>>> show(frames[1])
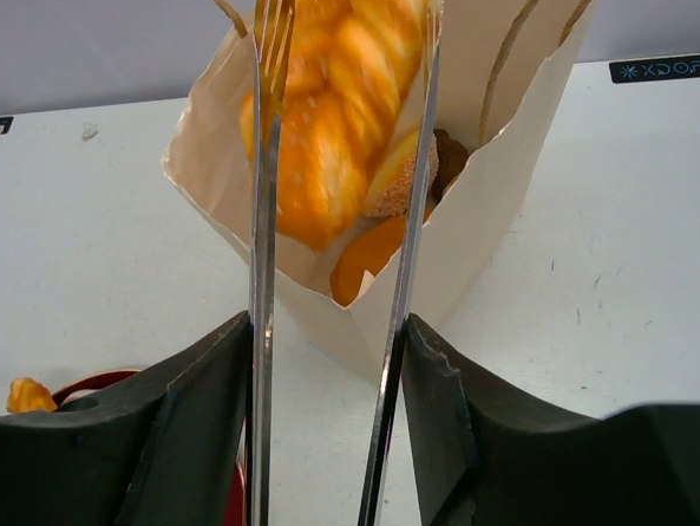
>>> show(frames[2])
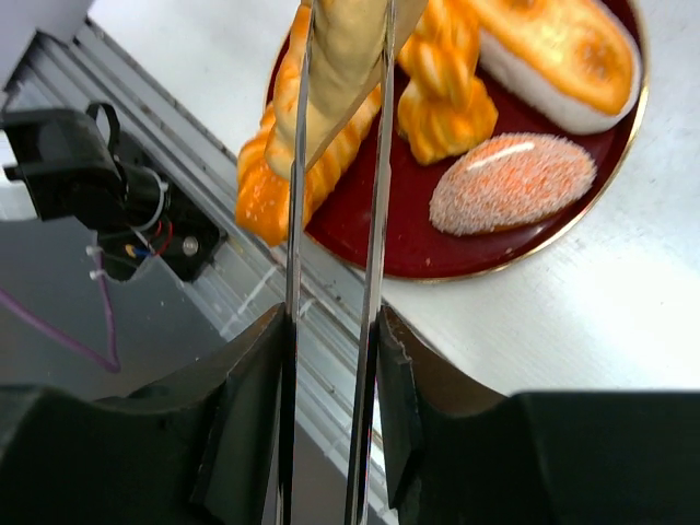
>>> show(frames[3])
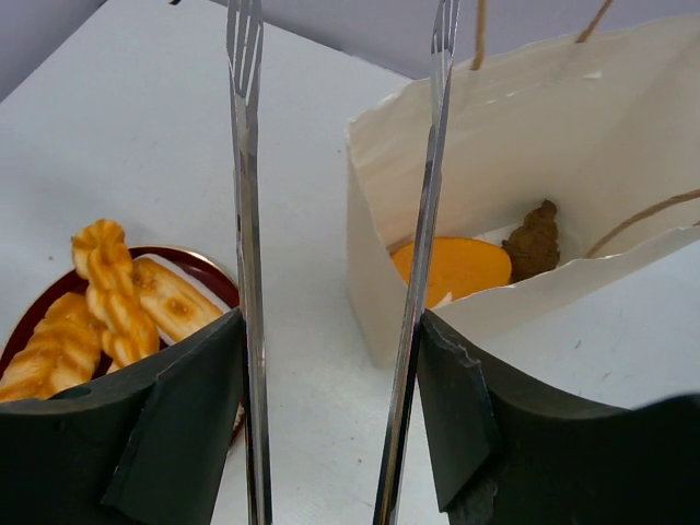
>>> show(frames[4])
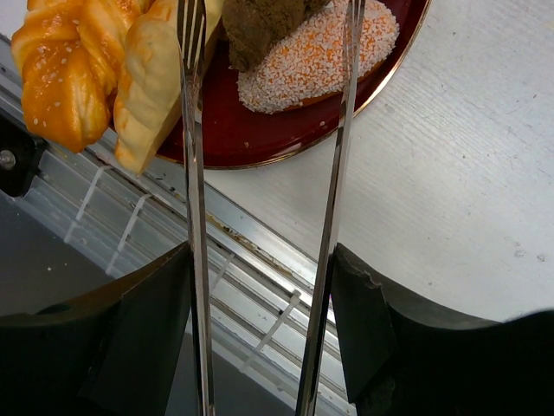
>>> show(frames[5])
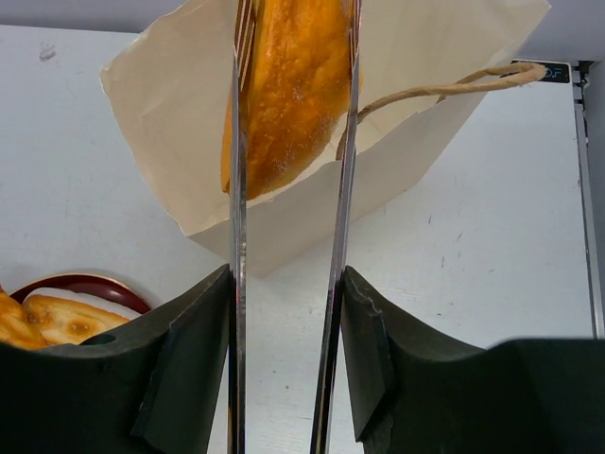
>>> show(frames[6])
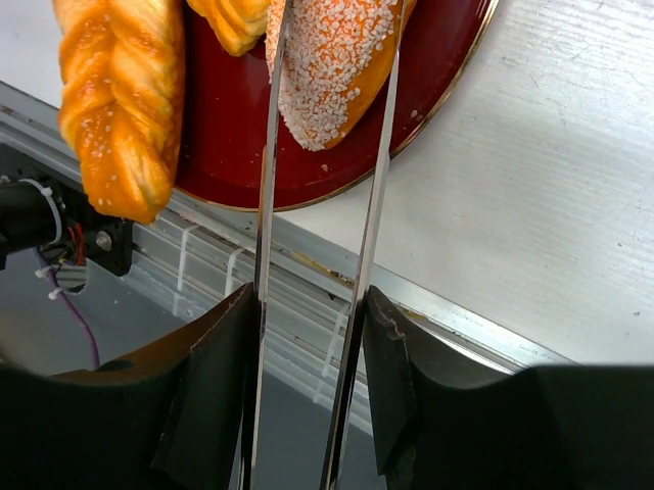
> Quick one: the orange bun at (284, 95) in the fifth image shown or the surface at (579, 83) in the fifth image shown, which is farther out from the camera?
Of the surface at (579, 83) in the fifth image shown and the orange bun at (284, 95) in the fifth image shown, the more distant from the viewpoint is the surface at (579, 83) in the fifth image shown.
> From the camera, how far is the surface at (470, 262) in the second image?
The camera's distance to the surface at (470, 262) in the second image comes out to 33.9 centimeters.
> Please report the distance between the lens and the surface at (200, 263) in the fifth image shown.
The distance from the camera to the surface at (200, 263) in the fifth image shown is 50.7 centimeters.
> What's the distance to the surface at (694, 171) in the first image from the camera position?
In camera coordinates, the surface at (694, 171) in the first image has a depth of 50.0 centimeters.
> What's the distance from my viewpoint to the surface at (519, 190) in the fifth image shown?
The camera sees the surface at (519, 190) in the fifth image shown at a depth of 51.6 centimeters.
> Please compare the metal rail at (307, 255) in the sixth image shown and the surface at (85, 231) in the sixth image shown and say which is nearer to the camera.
Of the metal rail at (307, 255) in the sixth image shown and the surface at (85, 231) in the sixth image shown, the lower depth value goes to the metal rail at (307, 255) in the sixth image shown.
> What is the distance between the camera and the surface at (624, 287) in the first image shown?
As far as I can tell, the surface at (624, 287) in the first image shown is 46.4 centimeters from the camera.
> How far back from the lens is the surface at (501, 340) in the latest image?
The camera's distance to the surface at (501, 340) in the latest image comes out to 24.7 centimeters.
